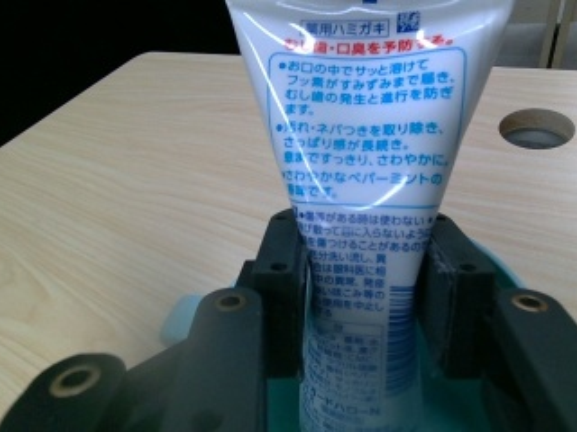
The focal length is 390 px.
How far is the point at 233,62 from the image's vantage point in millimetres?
497

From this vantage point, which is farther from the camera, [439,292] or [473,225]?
[473,225]

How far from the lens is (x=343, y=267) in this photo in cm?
8.1

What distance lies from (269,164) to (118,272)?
13.9 centimetres

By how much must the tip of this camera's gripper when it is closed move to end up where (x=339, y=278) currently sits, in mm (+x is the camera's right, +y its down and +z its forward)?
(-8, 7, -29)

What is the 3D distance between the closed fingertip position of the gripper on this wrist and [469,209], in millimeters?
158

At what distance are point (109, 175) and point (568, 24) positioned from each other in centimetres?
131.1

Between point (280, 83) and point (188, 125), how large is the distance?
0.361 metres

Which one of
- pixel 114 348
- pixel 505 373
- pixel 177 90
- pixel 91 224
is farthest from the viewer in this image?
pixel 177 90

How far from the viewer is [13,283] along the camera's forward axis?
313mm

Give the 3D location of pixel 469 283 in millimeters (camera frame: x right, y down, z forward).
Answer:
(34, 13, 70)

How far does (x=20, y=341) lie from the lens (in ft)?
0.886

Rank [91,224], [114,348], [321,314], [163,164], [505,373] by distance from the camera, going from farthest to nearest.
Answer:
1. [163,164]
2. [91,224]
3. [114,348]
4. [321,314]
5. [505,373]

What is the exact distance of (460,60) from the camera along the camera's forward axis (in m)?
0.065

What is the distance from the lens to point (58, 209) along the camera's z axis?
368mm

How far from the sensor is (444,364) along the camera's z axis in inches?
2.90

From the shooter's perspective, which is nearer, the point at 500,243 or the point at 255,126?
the point at 500,243

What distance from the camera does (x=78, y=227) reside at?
1.120 ft

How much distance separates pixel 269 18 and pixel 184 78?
46.7 cm

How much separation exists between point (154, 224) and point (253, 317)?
268 mm

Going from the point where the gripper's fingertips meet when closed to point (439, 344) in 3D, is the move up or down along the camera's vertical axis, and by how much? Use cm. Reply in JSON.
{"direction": "down", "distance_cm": 1.9}

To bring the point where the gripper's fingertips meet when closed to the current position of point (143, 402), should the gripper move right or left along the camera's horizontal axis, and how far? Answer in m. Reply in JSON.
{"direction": "left", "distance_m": 0.040}

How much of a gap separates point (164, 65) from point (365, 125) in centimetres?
54.4

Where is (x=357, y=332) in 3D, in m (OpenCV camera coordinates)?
(0.015, 0.024, 0.081)

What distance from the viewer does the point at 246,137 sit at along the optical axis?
36.5 cm

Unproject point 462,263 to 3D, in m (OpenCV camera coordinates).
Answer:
(0.034, 0.009, 0.073)

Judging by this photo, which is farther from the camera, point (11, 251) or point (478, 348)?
point (11, 251)
